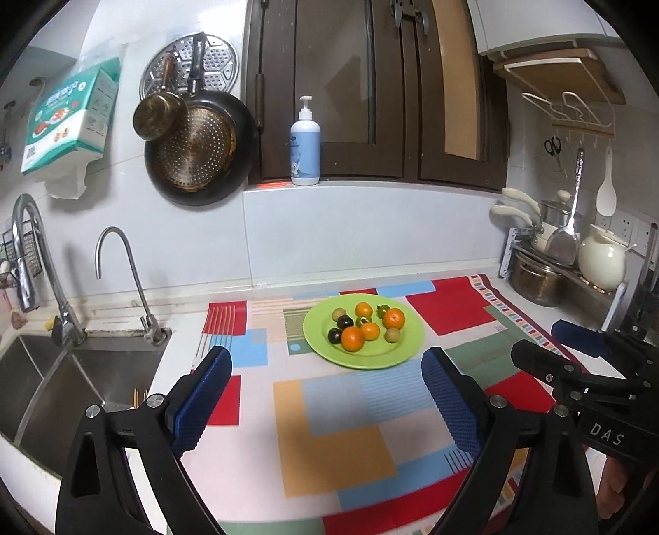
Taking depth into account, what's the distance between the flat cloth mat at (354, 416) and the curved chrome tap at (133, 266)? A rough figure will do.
0.44 metres
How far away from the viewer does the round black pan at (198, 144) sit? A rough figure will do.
0.35 metres
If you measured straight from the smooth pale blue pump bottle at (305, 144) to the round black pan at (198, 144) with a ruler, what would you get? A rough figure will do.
0.20 metres
